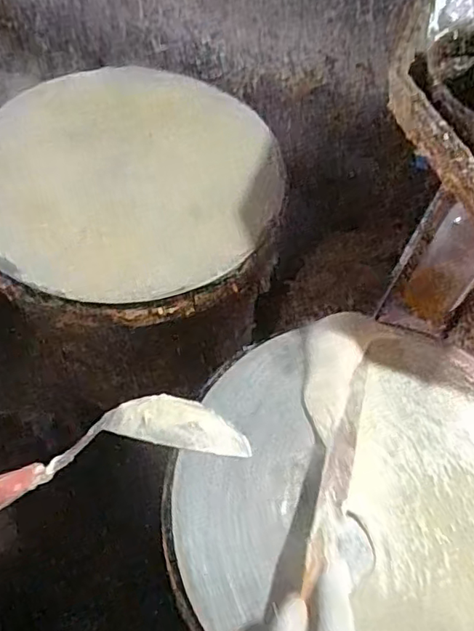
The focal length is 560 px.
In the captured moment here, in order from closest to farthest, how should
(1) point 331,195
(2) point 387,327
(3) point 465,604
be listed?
1. (3) point 465,604
2. (2) point 387,327
3. (1) point 331,195

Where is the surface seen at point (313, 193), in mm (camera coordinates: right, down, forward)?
(138, -218, 1021)

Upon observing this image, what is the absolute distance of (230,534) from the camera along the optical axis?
495 millimetres

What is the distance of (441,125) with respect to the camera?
483 millimetres

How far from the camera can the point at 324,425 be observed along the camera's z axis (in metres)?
0.53

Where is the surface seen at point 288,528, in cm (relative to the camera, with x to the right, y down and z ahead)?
(4.6, 19.2, 49.5)

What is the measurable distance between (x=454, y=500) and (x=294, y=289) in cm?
50.0

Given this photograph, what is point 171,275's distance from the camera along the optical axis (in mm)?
634

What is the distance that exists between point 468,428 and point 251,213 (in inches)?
13.46

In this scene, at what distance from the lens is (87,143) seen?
74.3cm

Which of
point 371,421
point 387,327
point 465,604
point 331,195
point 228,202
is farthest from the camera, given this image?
point 331,195

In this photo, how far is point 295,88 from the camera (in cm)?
89.5

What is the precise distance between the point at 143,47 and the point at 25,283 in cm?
49.1

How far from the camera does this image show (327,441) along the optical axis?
0.52 m

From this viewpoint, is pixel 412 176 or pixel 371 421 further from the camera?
pixel 412 176

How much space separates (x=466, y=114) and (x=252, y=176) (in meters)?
0.29

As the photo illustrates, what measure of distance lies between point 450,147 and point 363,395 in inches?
9.44

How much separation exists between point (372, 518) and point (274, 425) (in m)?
0.12

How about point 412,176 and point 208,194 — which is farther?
point 412,176

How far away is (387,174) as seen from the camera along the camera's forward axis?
938mm

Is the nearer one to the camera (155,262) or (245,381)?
(245,381)

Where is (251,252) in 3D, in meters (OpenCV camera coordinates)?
(0.017, -0.073, 0.658)

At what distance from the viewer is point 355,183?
97.8 cm
